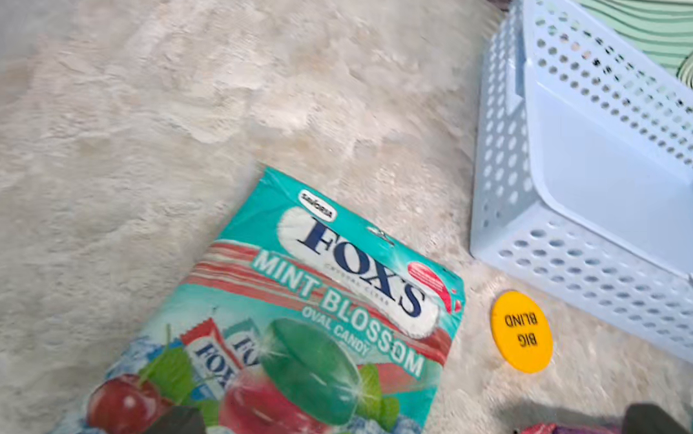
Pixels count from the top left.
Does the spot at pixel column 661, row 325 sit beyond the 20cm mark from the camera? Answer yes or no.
yes
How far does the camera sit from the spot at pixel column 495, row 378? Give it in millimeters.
approx. 260mm
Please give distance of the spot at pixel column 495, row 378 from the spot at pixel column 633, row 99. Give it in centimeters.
approx. 34.0cm
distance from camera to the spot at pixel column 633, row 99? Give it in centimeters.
approx. 41.8cm
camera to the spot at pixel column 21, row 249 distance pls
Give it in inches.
approx. 8.1in
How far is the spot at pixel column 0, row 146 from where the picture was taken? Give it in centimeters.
approx. 22.0cm
